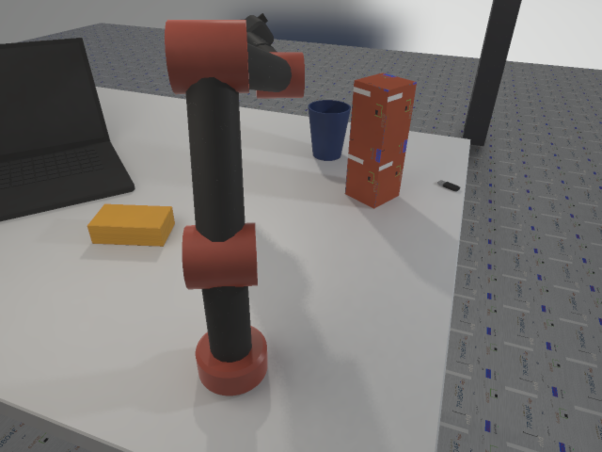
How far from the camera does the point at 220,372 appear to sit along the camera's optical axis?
428mm

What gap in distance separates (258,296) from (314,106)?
0.47 meters

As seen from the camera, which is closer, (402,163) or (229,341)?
(229,341)

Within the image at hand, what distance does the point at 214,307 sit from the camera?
39.8cm

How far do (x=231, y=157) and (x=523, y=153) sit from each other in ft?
8.85

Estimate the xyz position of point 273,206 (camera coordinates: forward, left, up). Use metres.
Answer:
(0.751, 0.046, 0.032)

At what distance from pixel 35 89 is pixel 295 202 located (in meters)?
0.56

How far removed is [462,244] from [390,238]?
4.280 feet

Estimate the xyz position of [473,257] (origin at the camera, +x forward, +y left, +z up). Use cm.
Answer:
(179.3, -69.0, -12.6)

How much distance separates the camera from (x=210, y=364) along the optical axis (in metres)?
0.43

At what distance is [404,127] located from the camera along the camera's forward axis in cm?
70.8

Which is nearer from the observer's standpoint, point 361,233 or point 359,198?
point 361,233

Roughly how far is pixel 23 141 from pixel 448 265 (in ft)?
2.65

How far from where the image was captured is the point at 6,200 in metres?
0.73

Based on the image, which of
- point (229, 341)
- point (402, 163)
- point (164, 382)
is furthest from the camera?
point (402, 163)

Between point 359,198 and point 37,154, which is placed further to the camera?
point 37,154

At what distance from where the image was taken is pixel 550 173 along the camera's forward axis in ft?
7.97

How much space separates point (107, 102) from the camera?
1.18m

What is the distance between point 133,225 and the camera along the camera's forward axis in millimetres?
637

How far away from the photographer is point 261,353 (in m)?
0.45

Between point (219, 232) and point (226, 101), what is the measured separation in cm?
10.4

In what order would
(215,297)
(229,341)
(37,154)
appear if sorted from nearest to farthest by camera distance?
(215,297) → (229,341) → (37,154)

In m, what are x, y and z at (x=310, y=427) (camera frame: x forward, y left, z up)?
(0.419, -0.009, -0.189)
